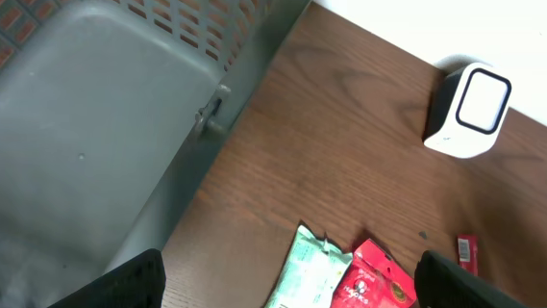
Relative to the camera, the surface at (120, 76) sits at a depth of 40 centimeters.
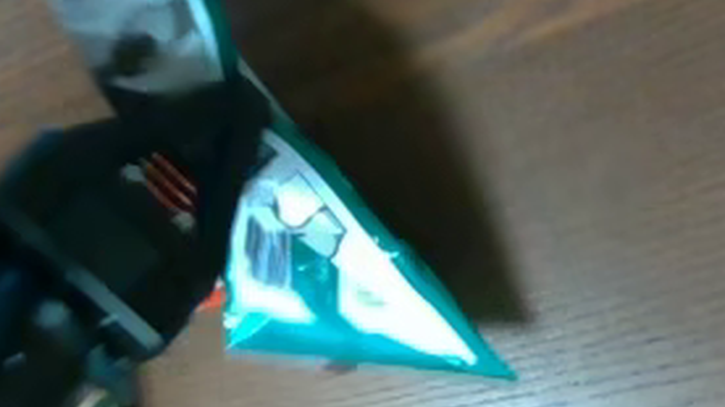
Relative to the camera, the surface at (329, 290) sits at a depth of 33 centimeters.
